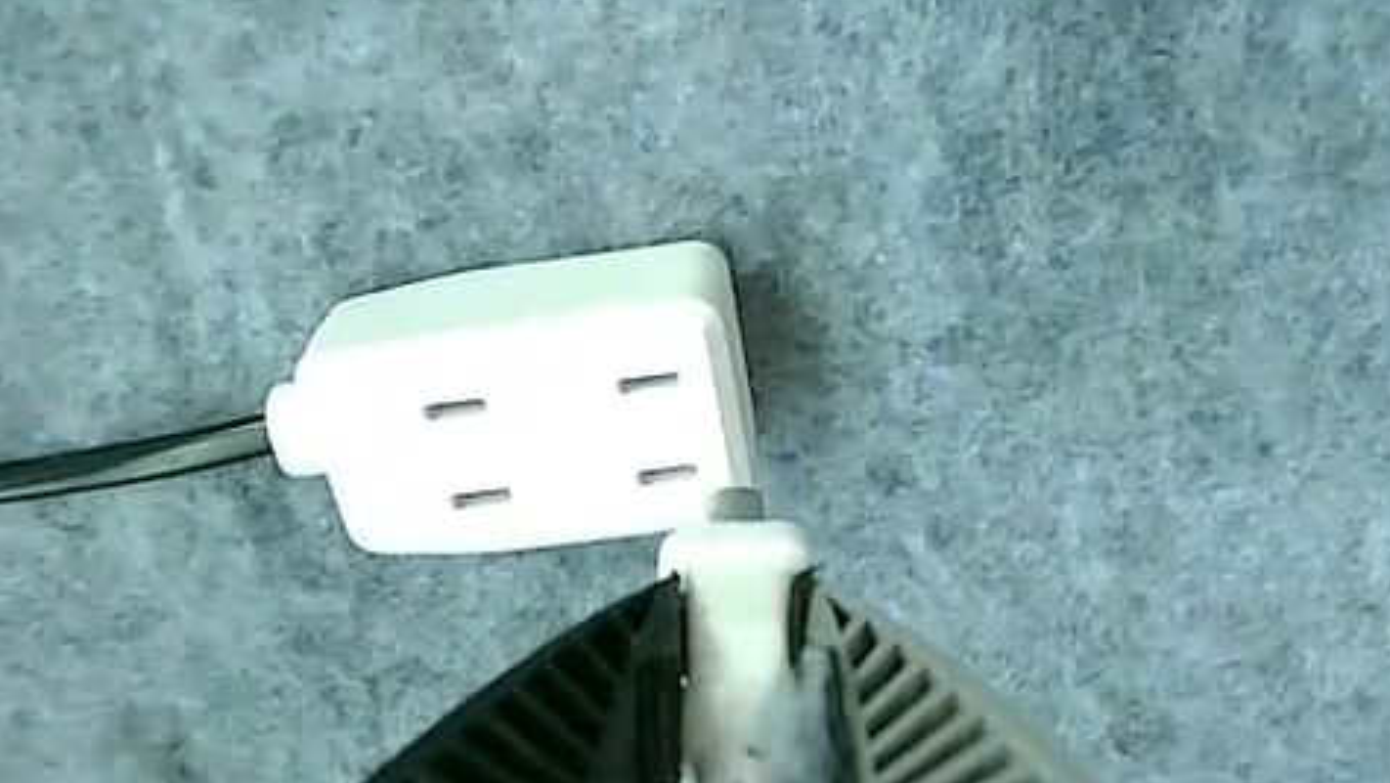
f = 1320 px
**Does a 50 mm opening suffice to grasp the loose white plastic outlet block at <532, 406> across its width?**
yes

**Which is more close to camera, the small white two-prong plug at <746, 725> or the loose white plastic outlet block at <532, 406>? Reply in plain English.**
In this photo, of the small white two-prong plug at <746, 725> and the loose white plastic outlet block at <532, 406>, the one closer to the camera is the small white two-prong plug.

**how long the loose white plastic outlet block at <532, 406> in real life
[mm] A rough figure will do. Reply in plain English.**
Measured along its longest side, the loose white plastic outlet block at <532, 406> is about 56 mm.

